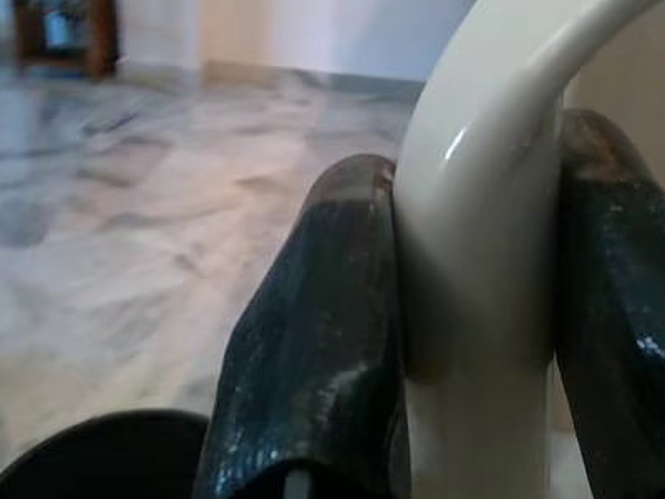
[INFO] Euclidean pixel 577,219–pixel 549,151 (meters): 0.008
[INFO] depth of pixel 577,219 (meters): 0.068
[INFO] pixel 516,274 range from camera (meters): 0.073
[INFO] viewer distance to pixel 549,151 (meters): 0.069
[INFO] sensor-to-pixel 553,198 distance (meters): 0.070
